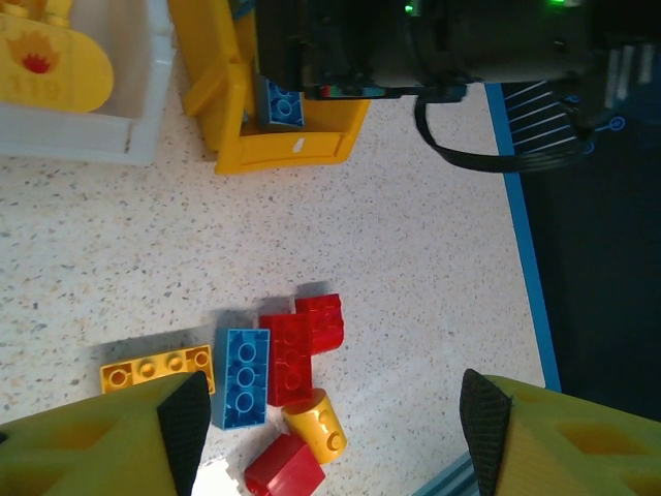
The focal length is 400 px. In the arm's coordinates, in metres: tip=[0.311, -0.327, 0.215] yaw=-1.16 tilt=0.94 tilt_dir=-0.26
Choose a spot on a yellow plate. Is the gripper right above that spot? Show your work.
Yellow plate: pixel (154, 369)
Where the gripper would land: (132, 358)
Gap right in the image ≈ 0.012 m
Gap up in the image ≈ -0.006 m
Image right, in the arm's axes = (cos(yaw), sin(yaw)) = (cos(-1.16), sin(-1.16)) = (0.399, -0.917)
Image up, in the arm's axes = (-sin(yaw), cos(yaw)) = (0.917, 0.399)
Move = gap right × image right + gap up × image up = 0.012 × (0.399, -0.917) + (-0.006) × (0.917, 0.399) = (-0.001, -0.013) m
Target = tip + move = (0.311, -0.327) + (-0.001, -0.013) = (0.310, -0.340) m
Distance to move = √((-0.001)² + (-0.013)²) = 0.013 m
Lined up (within 0.02 m)? 0.013 < 0.02, so yes
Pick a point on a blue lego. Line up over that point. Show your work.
Blue lego: pixel (246, 377)
Where the gripper would land: (132, 358)
Gap right in the image ≈ 0.072 m
Gap up in the image ≈ -0.014 m
Image right, in the arm's axes = (cos(yaw), sin(yaw)) = (cos(-1.16), sin(-1.16)) = (0.399, -0.917)
Image up, in the arm's axes = (-sin(yaw), cos(yaw)) = (0.917, 0.399)
Move = gap right × image right + gap up × image up = 0.072 × (0.399, -0.917) + (-0.014) × (0.917, 0.399) = (0.016, -0.072) m
Target = tip + move = (0.311, -0.327) + (0.016, -0.072) = (0.327, -0.399) m
Distance to move = √(0.016² + (-0.072)²) = 0.074 m
Already lined up (within 0.02 m)? 0.074 ≥ 0.02, so no
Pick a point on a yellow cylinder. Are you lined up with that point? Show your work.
Yellow cylinder: pixel (318, 425)
Where the gripper would land: (132, 358)
Gap right in the image ≈ 0.127 m
Gap up in the image ≈ -0.050 m
Image right, in the arm's axes = (cos(yaw), sin(yaw)) = (cos(-1.16), sin(-1.16)) = (0.399, -0.917)
Image up, in the arm's axes = (-sin(yaw), cos(yaw)) = (0.917, 0.399)
Move = gap right × image right + gap up × image up = 0.127 × (0.399, -0.917) + (-0.050) × (0.917, 0.399) = (0.005, -0.136) m
Target = tip + move = (0.311, -0.327) + (0.005, -0.136) = (0.316, -0.463) m
Distance to move = √(0.005² + (-0.136)²) = 0.136 m
Lined up (within 0.02 m)? 0.136 ≥ 0.02, so no
